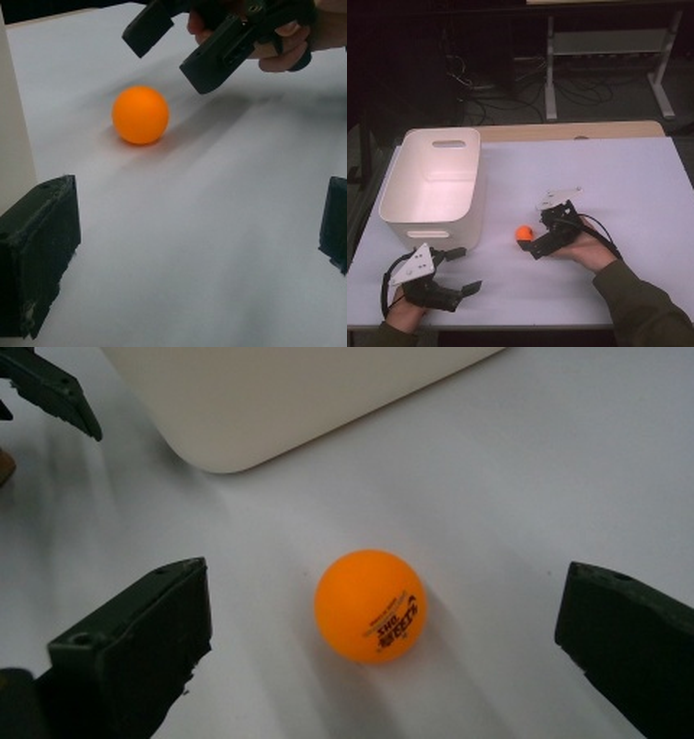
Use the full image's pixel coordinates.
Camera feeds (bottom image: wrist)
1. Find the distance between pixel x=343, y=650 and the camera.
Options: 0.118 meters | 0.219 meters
0.118 meters
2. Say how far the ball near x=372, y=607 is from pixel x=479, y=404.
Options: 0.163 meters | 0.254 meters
0.163 meters
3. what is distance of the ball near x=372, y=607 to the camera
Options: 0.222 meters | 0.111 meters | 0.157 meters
0.111 meters
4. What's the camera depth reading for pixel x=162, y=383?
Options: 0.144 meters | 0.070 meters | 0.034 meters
0.144 meters
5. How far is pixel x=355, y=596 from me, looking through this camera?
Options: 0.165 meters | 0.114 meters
0.114 meters
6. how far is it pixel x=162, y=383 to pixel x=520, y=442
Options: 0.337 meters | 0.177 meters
0.177 meters
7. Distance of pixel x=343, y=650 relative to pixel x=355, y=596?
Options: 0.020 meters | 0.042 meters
0.020 meters
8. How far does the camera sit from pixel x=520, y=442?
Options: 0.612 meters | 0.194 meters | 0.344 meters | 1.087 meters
0.194 meters
